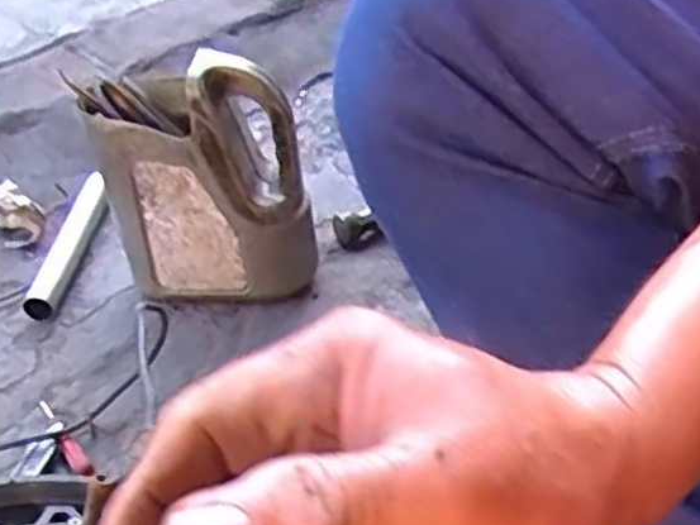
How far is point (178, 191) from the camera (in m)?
0.72
